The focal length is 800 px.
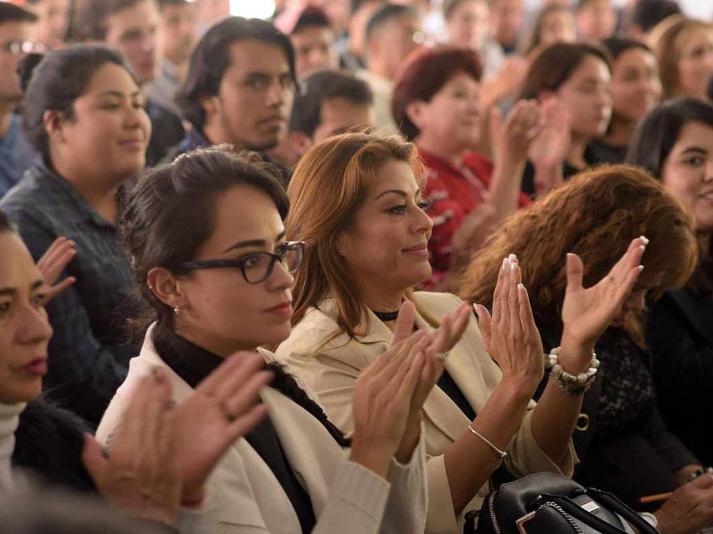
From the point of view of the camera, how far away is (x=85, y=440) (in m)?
1.25

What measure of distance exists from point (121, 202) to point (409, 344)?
2.70 ft

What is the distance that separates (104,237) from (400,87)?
1602 millimetres

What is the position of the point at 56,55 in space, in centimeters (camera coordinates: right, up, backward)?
(-92, 65, -244)

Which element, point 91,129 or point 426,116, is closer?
point 91,129

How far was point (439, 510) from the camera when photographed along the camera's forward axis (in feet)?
5.51

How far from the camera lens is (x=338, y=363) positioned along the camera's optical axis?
1.80 m

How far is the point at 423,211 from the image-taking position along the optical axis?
198 centimetres

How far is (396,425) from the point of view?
4.32ft

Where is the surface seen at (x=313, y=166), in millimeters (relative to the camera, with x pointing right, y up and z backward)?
(-105, 246, -1953)

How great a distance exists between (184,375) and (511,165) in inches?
79.9

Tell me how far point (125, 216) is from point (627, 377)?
1437 mm

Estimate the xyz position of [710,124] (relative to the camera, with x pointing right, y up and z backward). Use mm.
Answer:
(1237, 497, -2811)

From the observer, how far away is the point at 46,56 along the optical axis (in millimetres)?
2475

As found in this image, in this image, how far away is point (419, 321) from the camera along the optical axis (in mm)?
2007

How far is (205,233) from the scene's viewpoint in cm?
140

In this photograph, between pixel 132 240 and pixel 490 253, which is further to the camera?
pixel 490 253

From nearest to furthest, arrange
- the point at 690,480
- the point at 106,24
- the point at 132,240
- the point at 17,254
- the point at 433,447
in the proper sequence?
1. the point at 17,254
2. the point at 132,240
3. the point at 433,447
4. the point at 690,480
5. the point at 106,24

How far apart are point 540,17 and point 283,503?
5105mm

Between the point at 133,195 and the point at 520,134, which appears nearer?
the point at 133,195

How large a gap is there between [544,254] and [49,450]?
1413 millimetres

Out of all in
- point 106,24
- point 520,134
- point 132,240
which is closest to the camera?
point 132,240

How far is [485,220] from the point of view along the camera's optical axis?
2912 mm
